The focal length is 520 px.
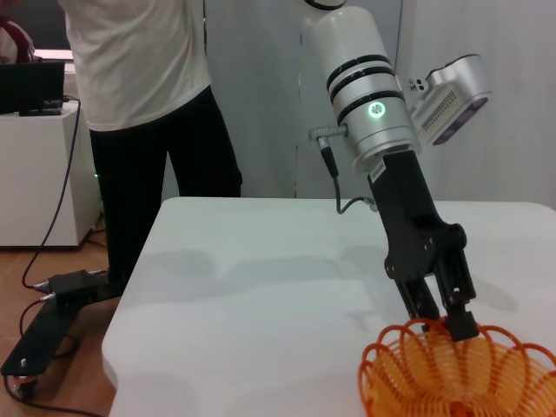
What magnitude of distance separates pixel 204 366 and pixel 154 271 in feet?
0.556

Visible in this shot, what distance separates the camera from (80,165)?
7.107 feet

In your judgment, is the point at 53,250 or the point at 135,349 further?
the point at 53,250

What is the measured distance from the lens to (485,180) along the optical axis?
128.8 cm

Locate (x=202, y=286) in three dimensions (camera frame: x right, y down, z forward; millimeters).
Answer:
(-83, 78, 535)

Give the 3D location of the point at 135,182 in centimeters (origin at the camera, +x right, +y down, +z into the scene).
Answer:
(-36.4, -6.7, 129.2)

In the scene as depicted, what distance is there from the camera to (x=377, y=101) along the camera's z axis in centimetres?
44.0

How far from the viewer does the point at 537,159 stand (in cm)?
108.2

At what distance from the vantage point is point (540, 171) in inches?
42.27

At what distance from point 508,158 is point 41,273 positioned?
5.566 ft

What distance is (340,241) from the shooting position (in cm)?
66.2

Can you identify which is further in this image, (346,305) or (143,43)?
(143,43)

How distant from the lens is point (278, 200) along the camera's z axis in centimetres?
79.0

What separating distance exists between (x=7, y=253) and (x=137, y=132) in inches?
50.19

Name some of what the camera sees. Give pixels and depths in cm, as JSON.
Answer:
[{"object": "person", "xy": [148, 130], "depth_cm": 123.5}]

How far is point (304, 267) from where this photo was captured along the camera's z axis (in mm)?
589

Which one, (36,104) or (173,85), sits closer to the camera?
(173,85)

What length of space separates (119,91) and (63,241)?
4.089ft
